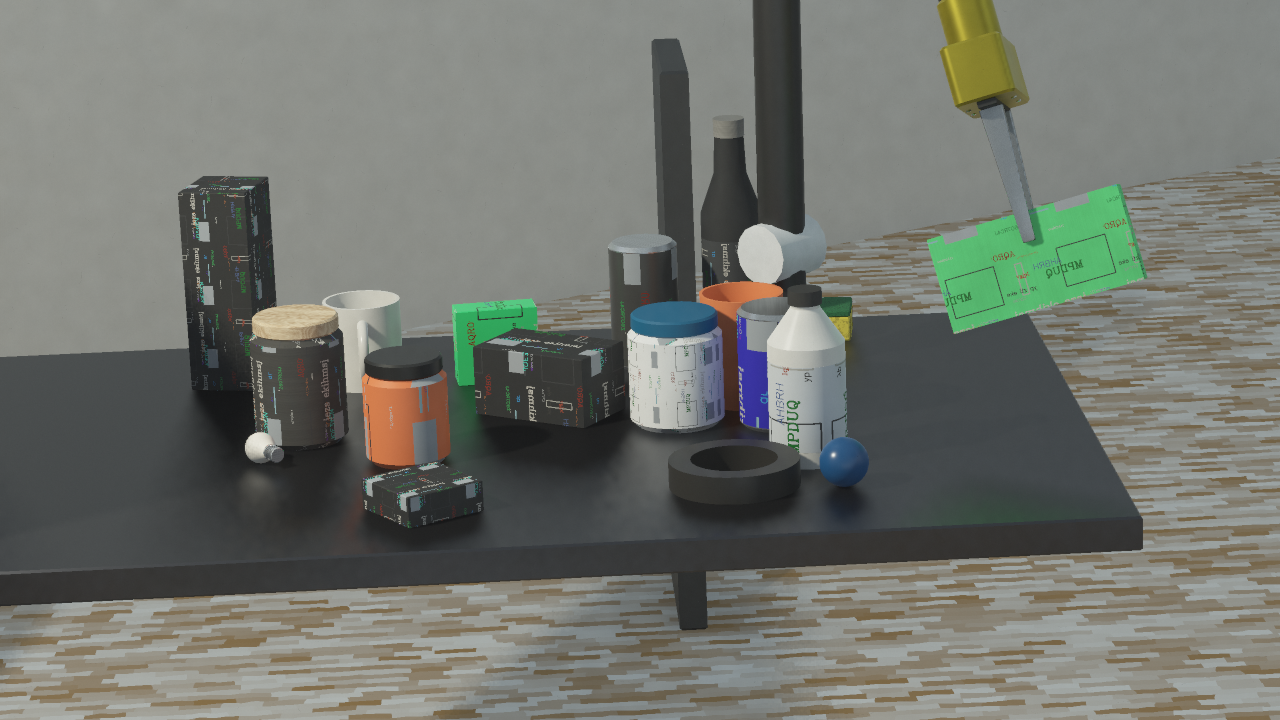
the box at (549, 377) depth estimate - 3.4 m
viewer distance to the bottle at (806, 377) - 3.3 m
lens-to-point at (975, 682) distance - 5.0 m
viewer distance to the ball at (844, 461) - 3.2 m
